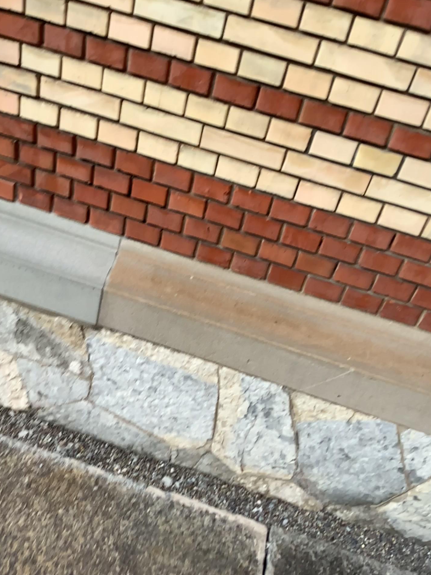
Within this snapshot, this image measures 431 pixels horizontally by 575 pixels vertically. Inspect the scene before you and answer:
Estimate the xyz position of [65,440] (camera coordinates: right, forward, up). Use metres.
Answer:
(-0.59, 1.88, -0.60)

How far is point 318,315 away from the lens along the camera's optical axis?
1.58 meters

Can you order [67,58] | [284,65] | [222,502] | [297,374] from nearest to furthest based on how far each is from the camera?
1. [284,65]
2. [67,58]
3. [297,374]
4. [222,502]

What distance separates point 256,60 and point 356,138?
34 cm

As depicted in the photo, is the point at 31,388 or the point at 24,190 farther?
the point at 31,388

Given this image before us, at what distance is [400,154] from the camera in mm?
1308

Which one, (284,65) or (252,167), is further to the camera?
(252,167)

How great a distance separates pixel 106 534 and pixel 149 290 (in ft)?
2.72

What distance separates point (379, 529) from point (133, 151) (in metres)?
1.64

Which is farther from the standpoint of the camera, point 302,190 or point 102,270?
point 102,270

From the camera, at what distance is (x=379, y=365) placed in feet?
5.07

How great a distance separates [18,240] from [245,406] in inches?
38.5

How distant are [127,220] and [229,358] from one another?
573mm

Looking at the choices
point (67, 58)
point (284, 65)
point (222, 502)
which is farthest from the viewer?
point (222, 502)

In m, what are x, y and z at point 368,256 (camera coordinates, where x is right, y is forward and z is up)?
(0.47, 1.47, 0.09)

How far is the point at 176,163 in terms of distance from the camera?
1.45 metres

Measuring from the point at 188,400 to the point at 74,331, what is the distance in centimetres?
48

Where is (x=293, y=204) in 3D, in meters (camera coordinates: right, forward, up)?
(0.23, 1.43, 0.25)

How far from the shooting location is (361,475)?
175cm

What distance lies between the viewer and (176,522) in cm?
170

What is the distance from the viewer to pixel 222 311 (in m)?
1.58

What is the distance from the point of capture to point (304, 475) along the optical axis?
1.81 m

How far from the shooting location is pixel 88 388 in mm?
1819
